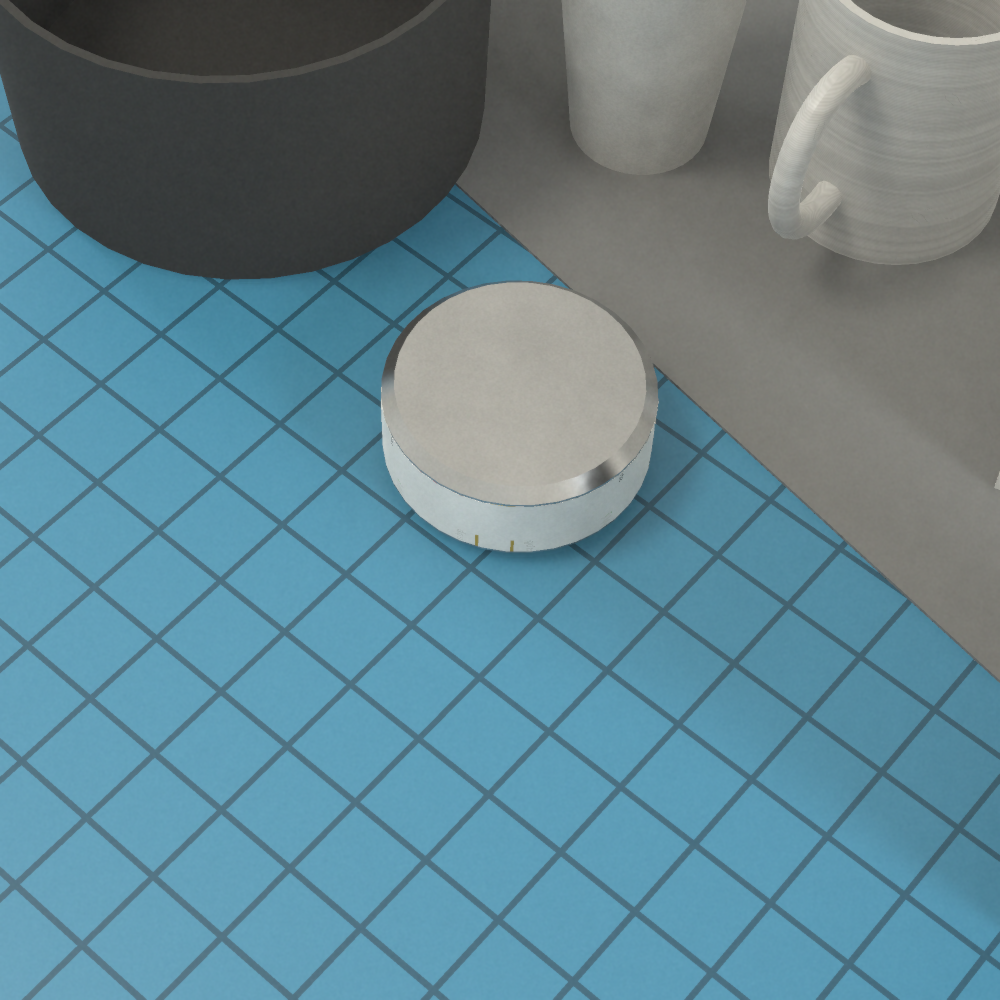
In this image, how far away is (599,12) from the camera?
0.681m

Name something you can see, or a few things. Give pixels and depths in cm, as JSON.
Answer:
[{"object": "mug", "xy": [889, 128], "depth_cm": 67.4}]

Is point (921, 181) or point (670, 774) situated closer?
point (670, 774)

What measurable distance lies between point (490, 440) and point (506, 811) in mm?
111

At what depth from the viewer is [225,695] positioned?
0.634 meters

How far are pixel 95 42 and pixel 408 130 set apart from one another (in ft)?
0.486

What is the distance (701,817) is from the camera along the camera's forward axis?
61.6 centimetres

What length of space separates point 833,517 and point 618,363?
8.3cm

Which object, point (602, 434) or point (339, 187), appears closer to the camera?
point (602, 434)

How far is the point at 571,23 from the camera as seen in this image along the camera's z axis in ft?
2.301

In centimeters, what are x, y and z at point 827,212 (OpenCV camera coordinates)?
(10.7, -9.4, 70.5)

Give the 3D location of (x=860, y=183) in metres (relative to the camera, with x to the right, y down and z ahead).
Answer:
(0.117, -0.103, 0.699)

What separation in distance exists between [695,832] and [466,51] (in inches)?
10.28

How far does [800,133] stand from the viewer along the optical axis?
0.652m

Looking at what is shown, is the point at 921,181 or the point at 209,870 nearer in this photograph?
the point at 209,870

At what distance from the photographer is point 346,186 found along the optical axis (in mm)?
690

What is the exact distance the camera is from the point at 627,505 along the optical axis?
0.667 metres

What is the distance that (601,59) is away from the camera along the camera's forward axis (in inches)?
27.57
